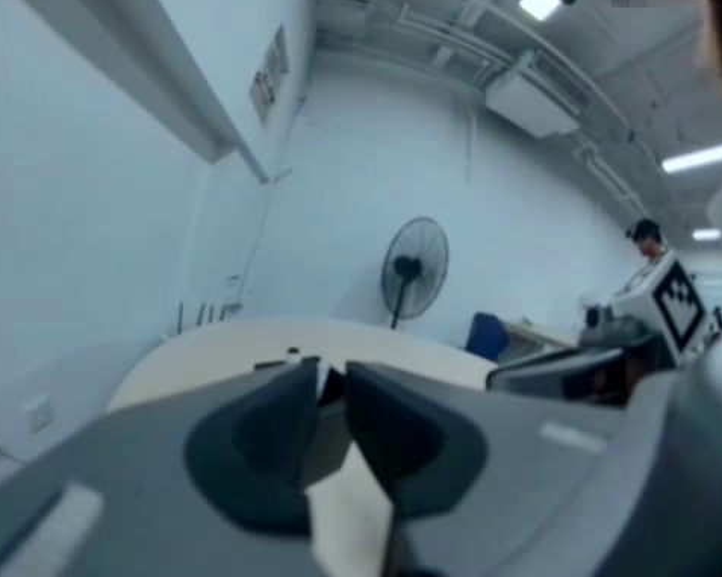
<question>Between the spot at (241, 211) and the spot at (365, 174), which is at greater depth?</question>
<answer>the spot at (365, 174)</answer>
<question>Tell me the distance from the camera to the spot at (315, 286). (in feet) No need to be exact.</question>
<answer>6 feet</answer>
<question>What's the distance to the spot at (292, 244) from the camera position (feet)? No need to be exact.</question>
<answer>6 feet</answer>
